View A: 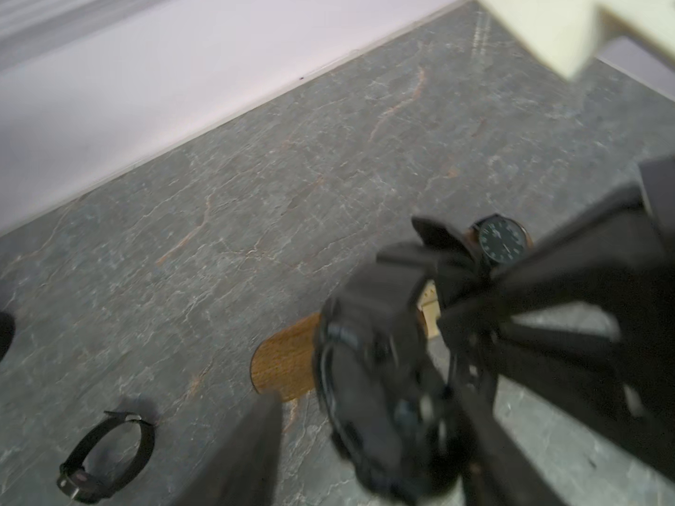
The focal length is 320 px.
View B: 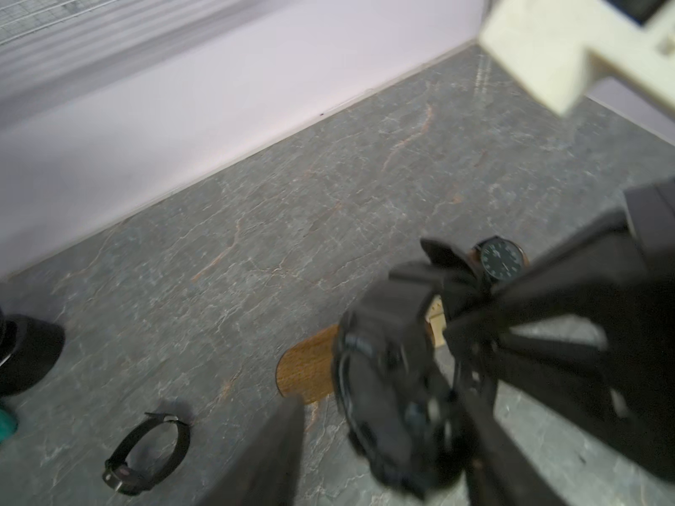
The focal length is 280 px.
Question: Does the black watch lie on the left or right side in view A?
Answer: Left.

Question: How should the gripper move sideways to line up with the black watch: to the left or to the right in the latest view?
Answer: Left.

